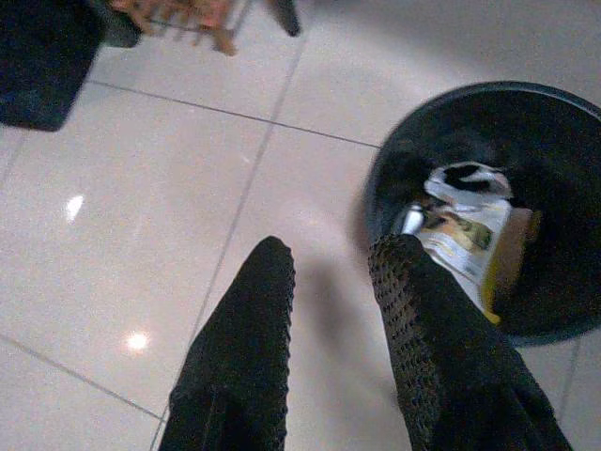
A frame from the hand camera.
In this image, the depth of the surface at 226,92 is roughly 31 inches.
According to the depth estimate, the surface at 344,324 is 25 inches from the camera.
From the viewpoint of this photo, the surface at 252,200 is 28 inches away.
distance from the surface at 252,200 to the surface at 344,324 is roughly 11 inches
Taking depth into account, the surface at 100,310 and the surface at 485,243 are 27 inches apart.
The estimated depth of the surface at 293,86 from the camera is 29 inches.
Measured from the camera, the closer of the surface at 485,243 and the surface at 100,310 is the surface at 485,243.
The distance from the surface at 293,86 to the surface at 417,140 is 14 inches.
